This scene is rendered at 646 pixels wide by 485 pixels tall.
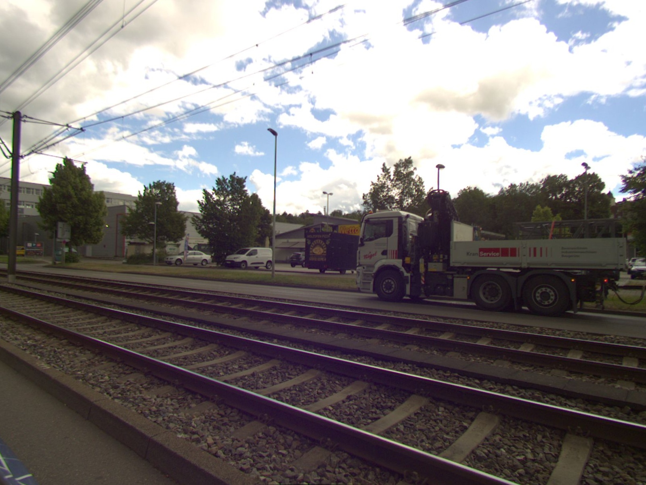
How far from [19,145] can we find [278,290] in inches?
518

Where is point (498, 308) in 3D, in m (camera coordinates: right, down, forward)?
(5.35, 1.97, 12.47)

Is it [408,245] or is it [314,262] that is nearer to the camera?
[408,245]

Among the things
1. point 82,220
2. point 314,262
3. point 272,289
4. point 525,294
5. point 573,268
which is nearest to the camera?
point 573,268

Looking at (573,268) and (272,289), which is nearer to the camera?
(573,268)

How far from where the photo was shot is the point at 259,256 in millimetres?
33865

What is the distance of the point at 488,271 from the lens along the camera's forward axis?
11.7m

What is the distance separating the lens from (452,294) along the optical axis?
1224 centimetres

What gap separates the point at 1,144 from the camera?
16646 mm

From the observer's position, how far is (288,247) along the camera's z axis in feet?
197

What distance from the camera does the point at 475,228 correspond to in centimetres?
1243

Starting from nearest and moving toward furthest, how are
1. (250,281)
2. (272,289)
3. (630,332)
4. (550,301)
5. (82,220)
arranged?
(630,332) < (550,301) < (272,289) < (250,281) < (82,220)

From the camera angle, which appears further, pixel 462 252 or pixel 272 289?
pixel 272 289

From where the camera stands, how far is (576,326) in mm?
8895

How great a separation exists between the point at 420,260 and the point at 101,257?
75.1 metres

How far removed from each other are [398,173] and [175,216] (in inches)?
1082

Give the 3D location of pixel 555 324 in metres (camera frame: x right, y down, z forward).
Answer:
(5.15, 1.76, 9.10)

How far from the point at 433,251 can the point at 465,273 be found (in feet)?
3.80

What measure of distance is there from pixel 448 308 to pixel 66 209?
1760 inches

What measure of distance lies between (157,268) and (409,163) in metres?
23.6

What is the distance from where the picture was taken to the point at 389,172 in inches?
1026

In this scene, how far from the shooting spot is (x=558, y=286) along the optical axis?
10902 millimetres

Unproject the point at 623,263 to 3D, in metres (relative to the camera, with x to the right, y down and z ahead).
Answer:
(7.01, 0.48, 9.65)
